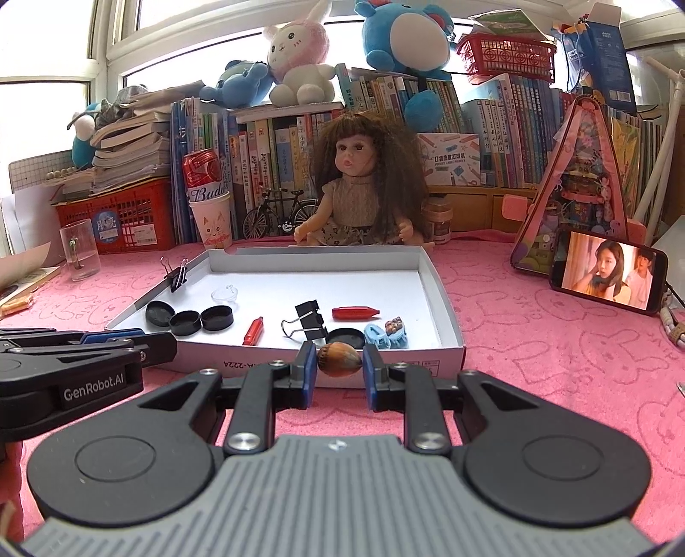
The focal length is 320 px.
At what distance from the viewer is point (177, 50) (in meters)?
0.64

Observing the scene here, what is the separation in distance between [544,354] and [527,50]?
0.60 metres

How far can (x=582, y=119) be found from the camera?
0.27 metres

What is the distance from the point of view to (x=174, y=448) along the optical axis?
49mm

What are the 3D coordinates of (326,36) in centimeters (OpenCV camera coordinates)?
(-2.8, -50.3, 54.1)

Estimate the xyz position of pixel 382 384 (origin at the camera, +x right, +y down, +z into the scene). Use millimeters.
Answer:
(14, 36, 98)

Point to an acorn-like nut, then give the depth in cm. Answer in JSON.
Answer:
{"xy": [340, 359], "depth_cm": 13.6}

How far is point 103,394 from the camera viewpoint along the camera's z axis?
90 mm

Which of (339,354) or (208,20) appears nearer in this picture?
(339,354)

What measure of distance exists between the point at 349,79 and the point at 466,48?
0.863 ft

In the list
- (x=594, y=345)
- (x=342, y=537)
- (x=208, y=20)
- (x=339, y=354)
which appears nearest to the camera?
(x=342, y=537)

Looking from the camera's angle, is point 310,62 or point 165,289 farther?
point 310,62

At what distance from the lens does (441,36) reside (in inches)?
19.97

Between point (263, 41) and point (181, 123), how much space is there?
33.7 cm

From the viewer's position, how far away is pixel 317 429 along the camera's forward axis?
185 mm

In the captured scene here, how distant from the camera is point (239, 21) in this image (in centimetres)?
60.4

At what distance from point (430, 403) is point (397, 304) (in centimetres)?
25.9

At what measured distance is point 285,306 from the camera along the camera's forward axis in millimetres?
337
